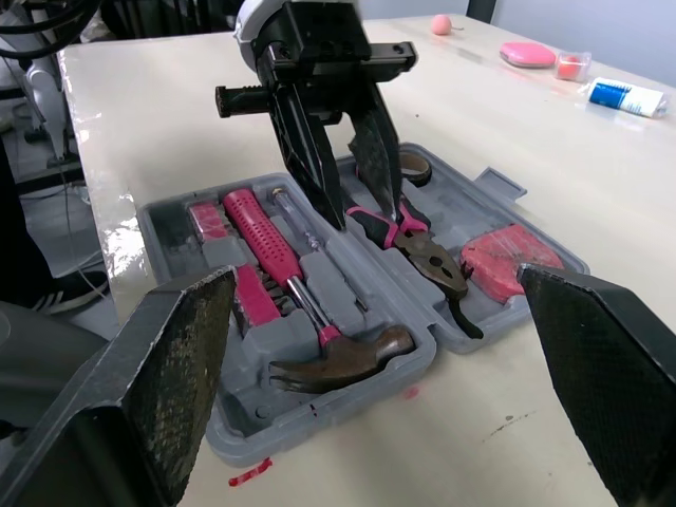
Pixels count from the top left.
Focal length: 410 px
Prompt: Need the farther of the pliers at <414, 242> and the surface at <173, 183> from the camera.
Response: surface at <173, 183>

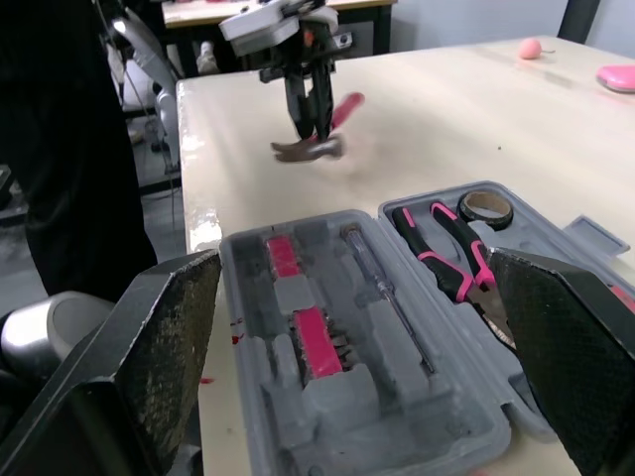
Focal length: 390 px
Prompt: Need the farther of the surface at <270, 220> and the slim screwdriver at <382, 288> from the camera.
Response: surface at <270, 220>

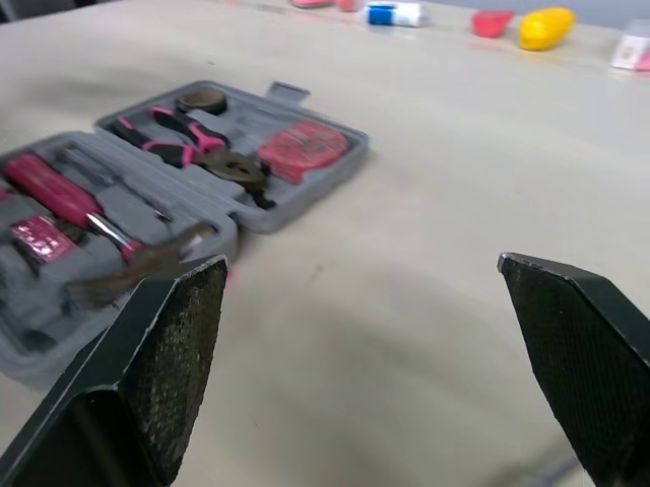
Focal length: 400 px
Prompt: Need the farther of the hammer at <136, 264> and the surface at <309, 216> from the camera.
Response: surface at <309, 216>

